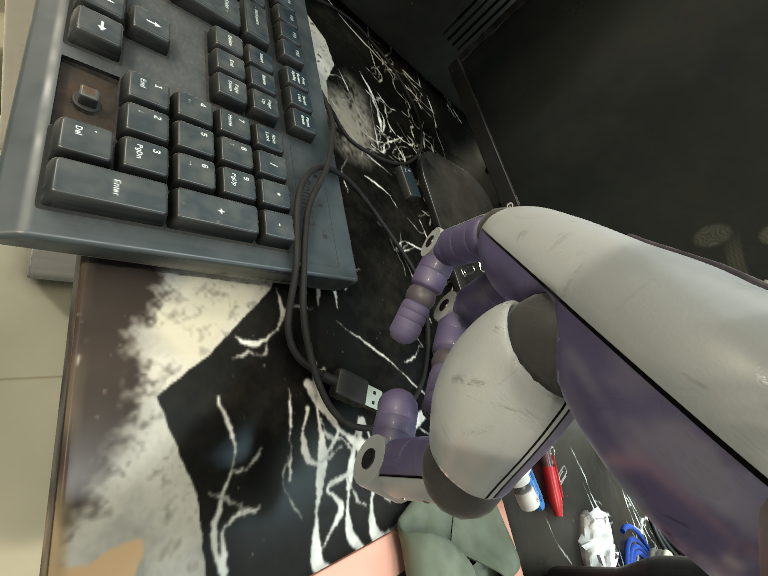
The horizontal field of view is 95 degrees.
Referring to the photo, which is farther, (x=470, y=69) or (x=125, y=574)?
(x=470, y=69)

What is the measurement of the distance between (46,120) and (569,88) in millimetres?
396

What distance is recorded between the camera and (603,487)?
0.41 m

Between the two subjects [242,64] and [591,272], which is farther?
[242,64]

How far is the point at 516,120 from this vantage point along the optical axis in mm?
379

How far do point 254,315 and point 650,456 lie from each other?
16.7cm

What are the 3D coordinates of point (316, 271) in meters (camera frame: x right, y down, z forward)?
(-0.037, -0.009, 0.193)

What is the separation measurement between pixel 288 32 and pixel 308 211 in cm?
15.4

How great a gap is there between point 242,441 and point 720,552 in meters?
0.15

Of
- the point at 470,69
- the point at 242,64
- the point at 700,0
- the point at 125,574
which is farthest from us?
the point at 470,69

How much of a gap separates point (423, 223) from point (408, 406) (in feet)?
0.77

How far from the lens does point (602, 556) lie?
305 mm

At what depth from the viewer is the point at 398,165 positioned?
35.5 centimetres

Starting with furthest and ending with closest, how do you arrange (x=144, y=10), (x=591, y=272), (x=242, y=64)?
(x=242, y=64), (x=144, y=10), (x=591, y=272)

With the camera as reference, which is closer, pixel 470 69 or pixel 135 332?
pixel 135 332

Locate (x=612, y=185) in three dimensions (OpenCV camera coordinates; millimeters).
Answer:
(203, -91, 313)

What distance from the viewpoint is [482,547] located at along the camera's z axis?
21.3cm

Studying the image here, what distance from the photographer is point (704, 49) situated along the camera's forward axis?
27.7 cm

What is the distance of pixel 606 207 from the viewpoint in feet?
1.03

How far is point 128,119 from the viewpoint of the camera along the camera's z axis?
0.15m

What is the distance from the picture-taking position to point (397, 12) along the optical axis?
1.384ft

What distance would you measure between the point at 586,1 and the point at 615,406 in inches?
17.24

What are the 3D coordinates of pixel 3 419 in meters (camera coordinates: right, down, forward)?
(-0.691, 0.239, 0.641)
